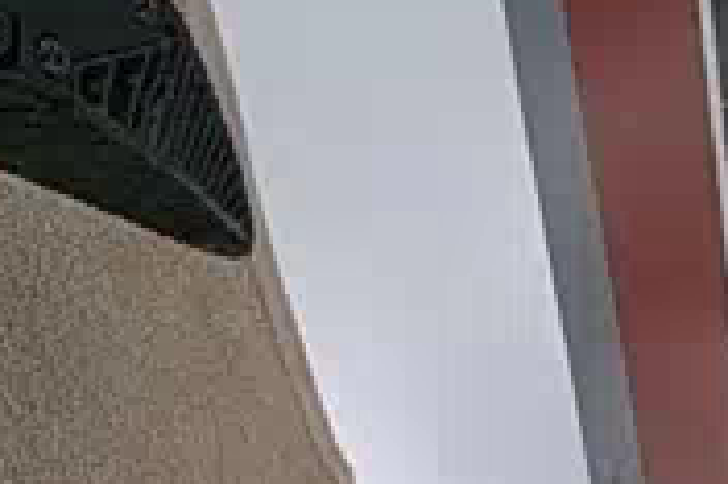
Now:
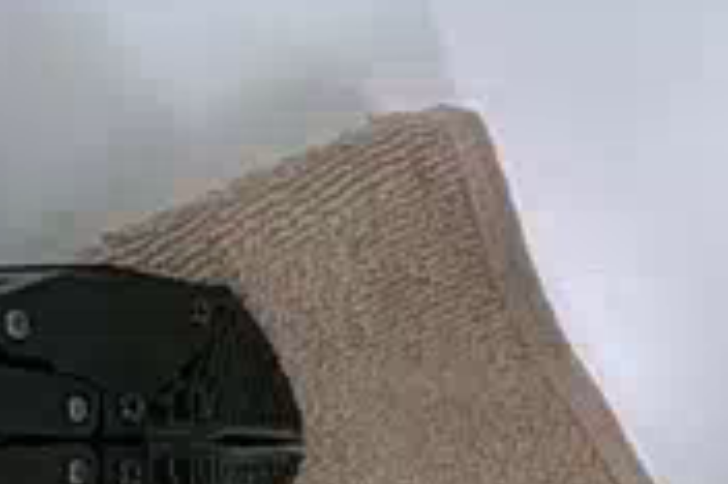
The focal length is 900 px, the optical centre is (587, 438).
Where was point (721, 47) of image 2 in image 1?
[411, 72]
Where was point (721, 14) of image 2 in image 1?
[408, 47]
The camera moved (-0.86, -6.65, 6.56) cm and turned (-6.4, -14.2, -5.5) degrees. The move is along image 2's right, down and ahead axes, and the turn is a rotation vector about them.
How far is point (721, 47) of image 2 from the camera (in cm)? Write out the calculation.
Same point in image 1: (411, 72)
Lens distortion: small
Without the rotation = (411, 72) rotated by (6.4, 14.2, 5.5) degrees = (675, -51)
Disparity in y = -51 − 47 = -98 px
Pixels from centre = -51 − 438 = -489 px
Depth = (focal length × move down − pixels from centre × move ahead) ÷ disparity = (900 × (-6.65) − (-489) × 6.56) ÷ (-98) = (-5985 − (-3207.84)) ÷ (-98) = -2777.16 ÷ (-98) = 28.3 cm
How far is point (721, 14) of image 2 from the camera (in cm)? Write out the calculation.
Same point in image 1: (408, 47)
Lens distortion: small
Without the rotation = (408, 47) rotated by (6.4, 14.2, 5.5) degrees = (674, -78)
Disparity in y = -78 − 14 = -92 px
Pixels from centre = -78 − 438 = -516 px
Depth = (focal length × move down − pixels from centre × move ahead) ÷ disparity = (900 × (-6.65) − (-516) × 6.56) ÷ (-92) = (-5985 − (-3384.96)) ÷ (-92) = -2600.04 ÷ (-92) = 28.3 cm
